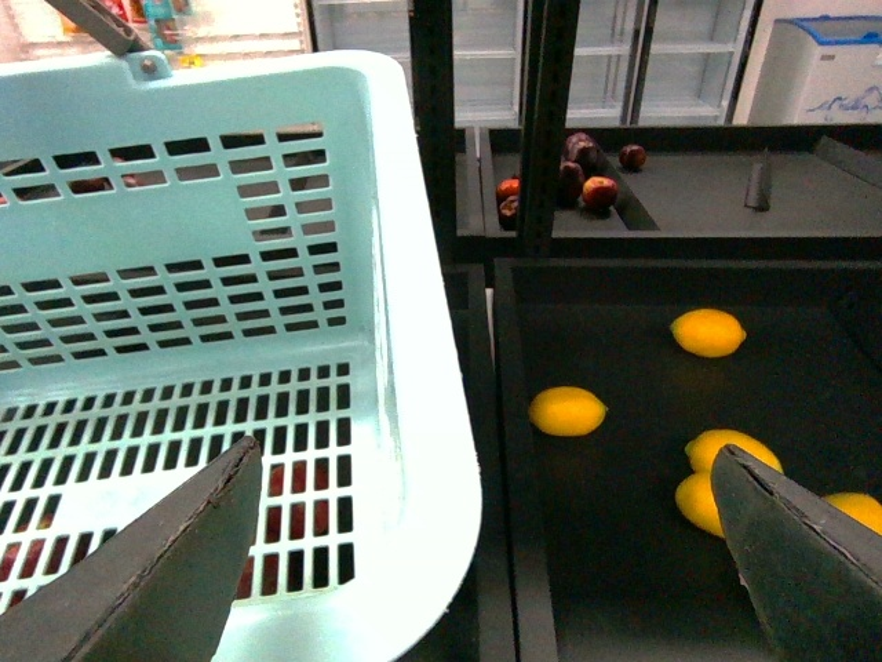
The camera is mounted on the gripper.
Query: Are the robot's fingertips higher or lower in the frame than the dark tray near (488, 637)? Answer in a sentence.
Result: In the frame, the robot's fingertips appear higher than the dark tray near (488, 637).
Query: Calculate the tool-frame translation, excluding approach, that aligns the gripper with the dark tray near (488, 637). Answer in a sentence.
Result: The alignment correction needed for the dark tray near (488, 637) in the gripper frame is 2.5 cm to the right and 31.5 cm down.
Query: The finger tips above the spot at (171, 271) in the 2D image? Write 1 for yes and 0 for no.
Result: 0.
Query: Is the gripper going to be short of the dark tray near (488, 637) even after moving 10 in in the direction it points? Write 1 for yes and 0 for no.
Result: 0
